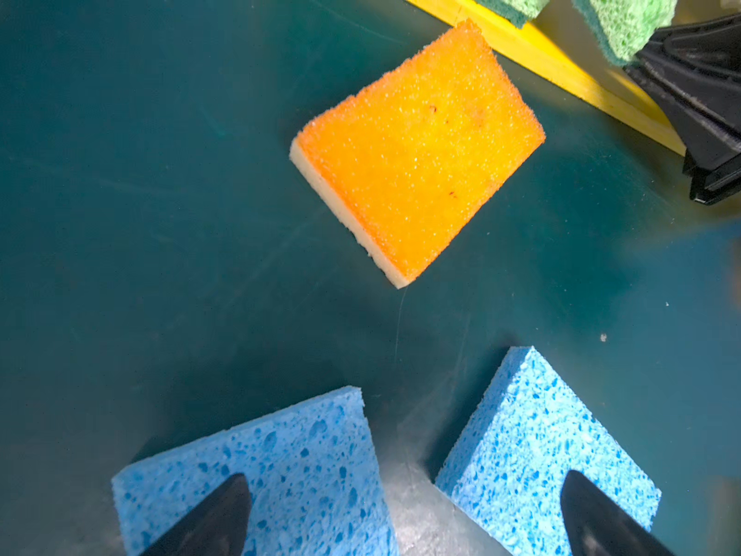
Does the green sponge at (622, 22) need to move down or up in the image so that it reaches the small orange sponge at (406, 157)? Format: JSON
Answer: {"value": "down"}
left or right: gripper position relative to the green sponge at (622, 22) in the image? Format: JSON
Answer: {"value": "left"}
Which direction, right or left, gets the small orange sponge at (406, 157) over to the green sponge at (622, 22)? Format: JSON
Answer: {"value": "right"}
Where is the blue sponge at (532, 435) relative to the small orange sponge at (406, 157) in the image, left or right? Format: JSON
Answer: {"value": "right"}
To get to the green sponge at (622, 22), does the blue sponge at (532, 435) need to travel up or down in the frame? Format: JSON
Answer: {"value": "up"}
